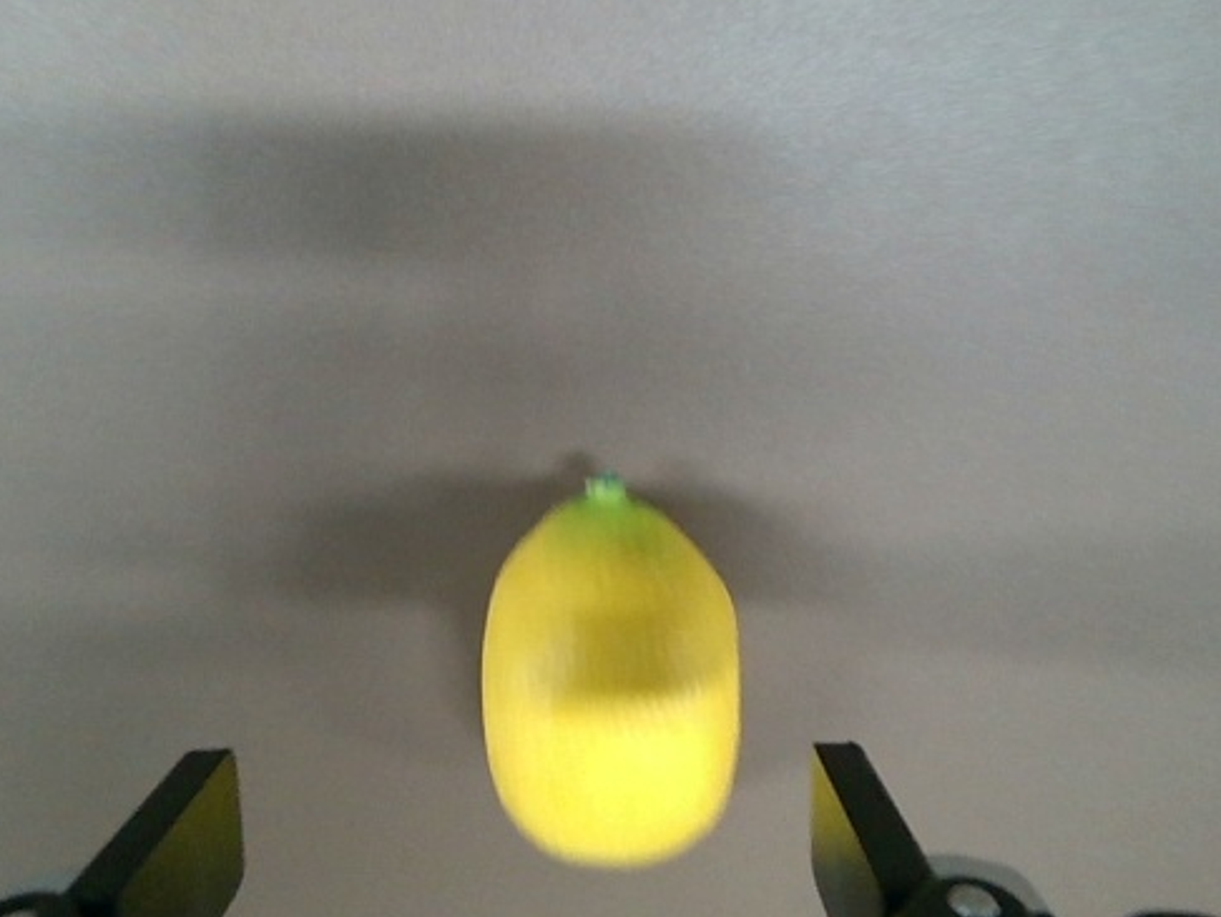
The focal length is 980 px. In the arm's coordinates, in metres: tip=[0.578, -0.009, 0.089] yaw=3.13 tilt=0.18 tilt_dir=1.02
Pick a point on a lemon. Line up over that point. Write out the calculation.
Lemon: at (611, 674)
Where the gripper would land: (554, 643)
Offset right in the picture ≈ 0.012 m
Offset up in the picture ≈ -0.005 m
Picture right, in the arm's axes = (cos(yaw), sin(yaw)) = (cos(3.13), sin(3.13)) = (-1.000, 0.012)
Picture up, in the arm's axes = (-sin(yaw), cos(yaw)) = (-0.012, -1.000)
Move = offset right * picture right + offset up * picture up = 0.012 * (-1.000, 0.012) + (-0.005) * (-0.012, -1.000) = (-0.012, 0.005) m
New position = tip + move = (0.578, -0.009) + (-0.012, 0.005) = (0.566, -0.004) m
Distance to move = sqrt((-0.012)^2 + 0.005^2) = 0.013 m
Already lined up (within 0.02 m)? 0.013 < 0.02, so yes
